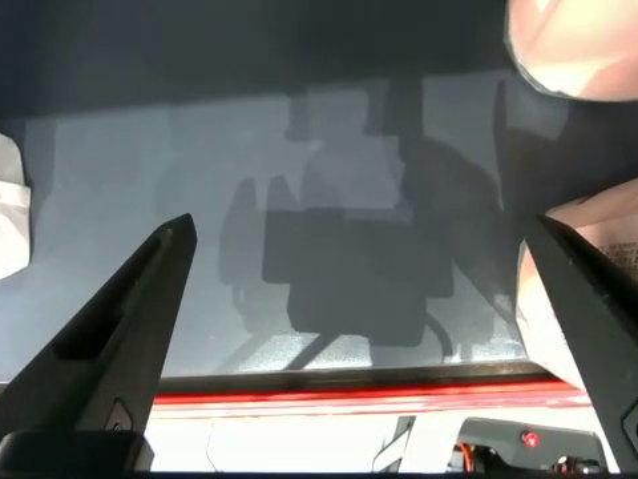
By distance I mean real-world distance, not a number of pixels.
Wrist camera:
The spot at pixel 428,48 lies at a distance from the spot at pixel 8,450 of about two hundred two millimetres.
The camera sees the spot at pixel 544,151 at a depth of one hundred eighty-seven millimetres.
The direct distance between the spot at pixel 544,151 and the spot at pixel 41,121 works out to two hundred thirty-four millimetres.
The camera sees the spot at pixel 36,298 at a depth of two hundred six millimetres.
